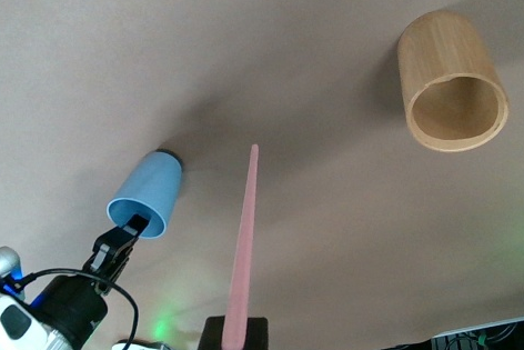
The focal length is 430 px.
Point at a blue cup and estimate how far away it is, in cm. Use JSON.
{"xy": [147, 197], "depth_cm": 52.1}
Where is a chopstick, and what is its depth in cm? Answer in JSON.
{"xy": [241, 247], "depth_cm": 19.2}
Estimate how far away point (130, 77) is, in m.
0.535
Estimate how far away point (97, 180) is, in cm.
68.0
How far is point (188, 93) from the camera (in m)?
0.540
